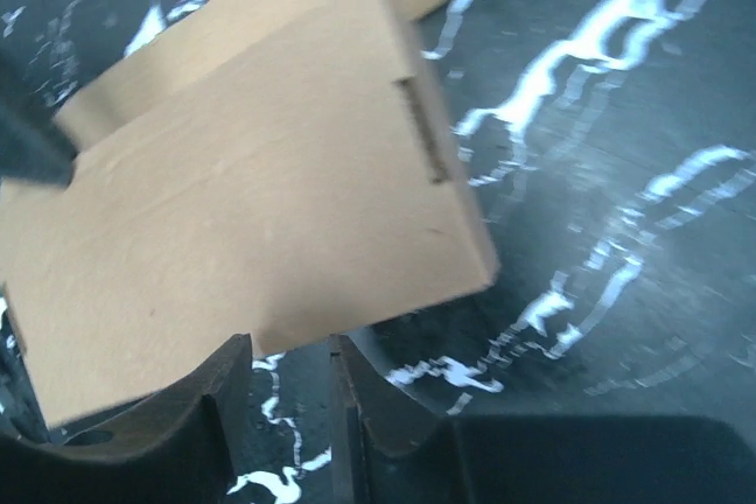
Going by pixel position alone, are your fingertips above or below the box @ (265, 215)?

Below

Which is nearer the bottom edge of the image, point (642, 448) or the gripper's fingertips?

Point (642, 448)

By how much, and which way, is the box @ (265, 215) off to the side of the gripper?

0.6 centimetres to the left

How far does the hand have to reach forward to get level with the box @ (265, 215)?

Approx. 3.2 centimetres

